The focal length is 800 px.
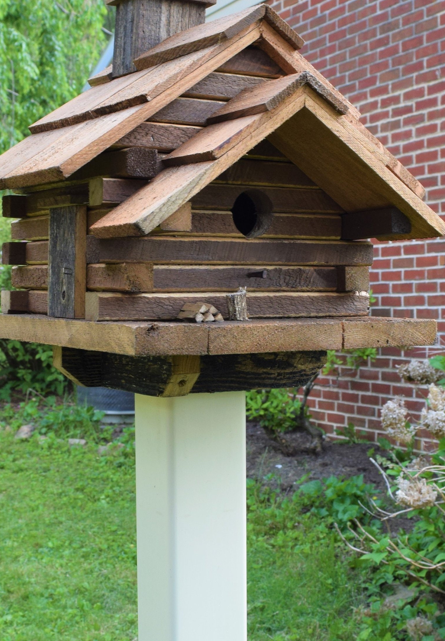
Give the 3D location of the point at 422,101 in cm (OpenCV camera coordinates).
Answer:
(118, -130, 478)

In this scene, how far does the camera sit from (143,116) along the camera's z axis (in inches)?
62.6

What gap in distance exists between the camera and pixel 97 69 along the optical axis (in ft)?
28.2

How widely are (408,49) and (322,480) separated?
2.63m

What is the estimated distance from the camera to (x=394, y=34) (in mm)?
4964

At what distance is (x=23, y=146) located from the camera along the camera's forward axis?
204cm

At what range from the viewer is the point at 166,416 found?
5.83ft

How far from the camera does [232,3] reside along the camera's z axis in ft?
21.4

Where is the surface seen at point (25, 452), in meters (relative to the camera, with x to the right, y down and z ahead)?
(-1.54, 1.04, 6.23)

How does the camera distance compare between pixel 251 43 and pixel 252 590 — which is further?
pixel 252 590

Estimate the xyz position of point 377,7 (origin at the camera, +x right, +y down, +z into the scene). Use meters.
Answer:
(0.98, -1.99, 5.10)

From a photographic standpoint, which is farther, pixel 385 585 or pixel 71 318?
pixel 385 585

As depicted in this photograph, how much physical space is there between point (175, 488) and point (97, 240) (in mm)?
565

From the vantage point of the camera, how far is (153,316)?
1.62 metres

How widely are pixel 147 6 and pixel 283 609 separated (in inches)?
104

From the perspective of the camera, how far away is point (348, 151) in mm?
1668

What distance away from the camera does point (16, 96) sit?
11.2 meters

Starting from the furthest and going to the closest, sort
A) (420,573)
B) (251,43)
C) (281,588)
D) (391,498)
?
(391,498)
(281,588)
(420,573)
(251,43)

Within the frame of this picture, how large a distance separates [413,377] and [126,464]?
9.76 feet

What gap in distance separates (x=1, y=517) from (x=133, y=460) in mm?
1123

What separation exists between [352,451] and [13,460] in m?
2.64

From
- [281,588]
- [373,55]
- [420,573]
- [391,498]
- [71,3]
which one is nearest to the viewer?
[420,573]

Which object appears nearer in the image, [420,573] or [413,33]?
[420,573]
